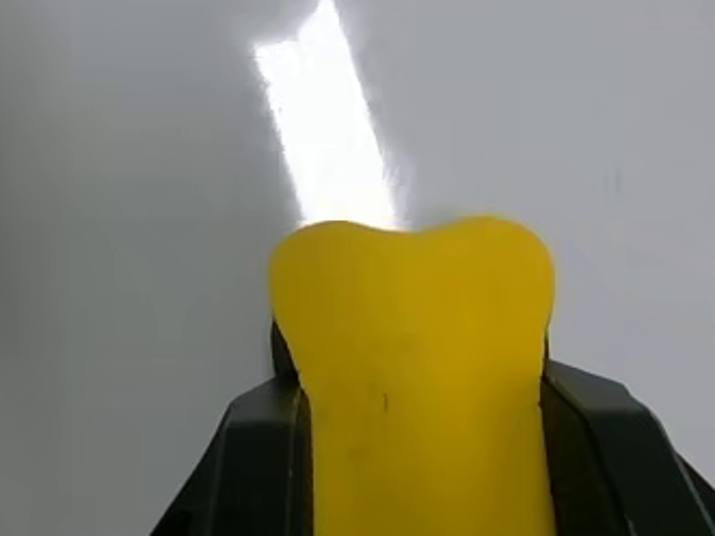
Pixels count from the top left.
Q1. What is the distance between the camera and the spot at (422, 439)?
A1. 8.8 centimetres

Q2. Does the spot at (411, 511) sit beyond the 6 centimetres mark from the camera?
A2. yes

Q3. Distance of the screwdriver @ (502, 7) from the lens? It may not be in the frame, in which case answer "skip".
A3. skip

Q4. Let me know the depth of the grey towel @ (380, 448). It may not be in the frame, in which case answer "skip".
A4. skip

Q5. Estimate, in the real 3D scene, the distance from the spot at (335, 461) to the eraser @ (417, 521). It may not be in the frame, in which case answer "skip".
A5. 1.0 centimetres

